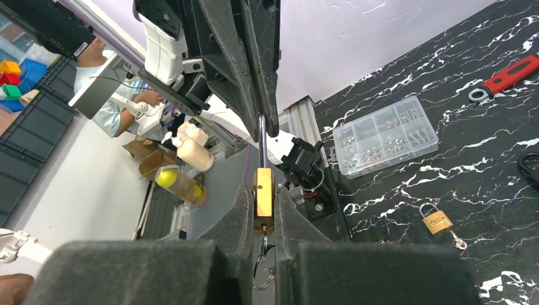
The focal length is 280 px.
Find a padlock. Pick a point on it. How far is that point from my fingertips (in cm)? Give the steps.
Where the fingertips would meet: at (266, 190), depth ≈ 14.9 cm
Padlock: at (436, 222), depth ≈ 46.9 cm
Forward = object depth - fingertip depth = 46.9 - 14.9 = 32.0 cm
Right of the fingertips ≈ 28.9 cm
Down from the fingertips ≈ 9.6 cm
Straight-line distance = sqrt(forward^2 + right^2 + down^2) = sqrt(32.0^2 + 28.9^2 + 9.6^2) = 44.2 cm
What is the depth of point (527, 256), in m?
0.393
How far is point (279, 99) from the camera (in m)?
0.889
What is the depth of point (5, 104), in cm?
202.7
